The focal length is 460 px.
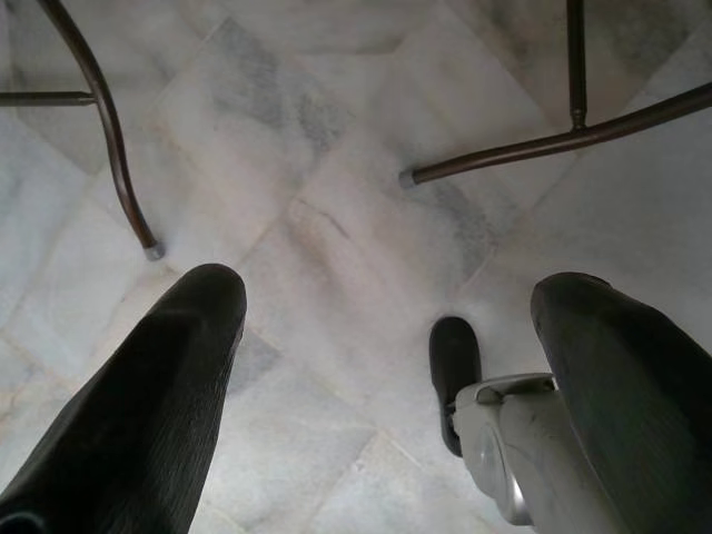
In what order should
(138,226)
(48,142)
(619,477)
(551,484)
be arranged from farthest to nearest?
1. (48,142)
2. (138,226)
3. (551,484)
4. (619,477)

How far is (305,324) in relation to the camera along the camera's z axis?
2.150 feet

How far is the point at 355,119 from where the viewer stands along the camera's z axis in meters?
0.666

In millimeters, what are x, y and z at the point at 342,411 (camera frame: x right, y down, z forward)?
(-24, 206, 644)

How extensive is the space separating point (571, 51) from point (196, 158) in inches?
20.60

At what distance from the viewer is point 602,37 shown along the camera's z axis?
2.149 ft

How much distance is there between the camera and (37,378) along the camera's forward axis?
68.4cm

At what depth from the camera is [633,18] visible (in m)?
0.654

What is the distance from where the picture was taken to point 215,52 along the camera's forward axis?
68.4cm

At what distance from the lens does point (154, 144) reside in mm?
685

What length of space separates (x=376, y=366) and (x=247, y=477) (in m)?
0.247

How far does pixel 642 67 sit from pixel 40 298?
95.9cm

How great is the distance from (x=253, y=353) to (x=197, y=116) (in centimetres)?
36.5

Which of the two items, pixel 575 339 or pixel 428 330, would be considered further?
pixel 428 330

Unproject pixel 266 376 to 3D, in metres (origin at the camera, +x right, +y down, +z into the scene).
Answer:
(-0.134, 0.160, 0.656)

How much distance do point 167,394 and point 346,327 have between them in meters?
0.591

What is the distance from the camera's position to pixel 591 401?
0.079 meters

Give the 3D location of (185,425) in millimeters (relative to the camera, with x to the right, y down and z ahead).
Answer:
(-26, 24, 67)

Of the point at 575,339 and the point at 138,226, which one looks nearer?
the point at 575,339

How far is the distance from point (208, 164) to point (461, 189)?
0.375 m

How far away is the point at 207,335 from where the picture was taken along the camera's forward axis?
7.7 centimetres

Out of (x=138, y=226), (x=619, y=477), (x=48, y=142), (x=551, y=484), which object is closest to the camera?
(x=619, y=477)

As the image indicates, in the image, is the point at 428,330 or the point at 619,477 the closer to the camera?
the point at 619,477
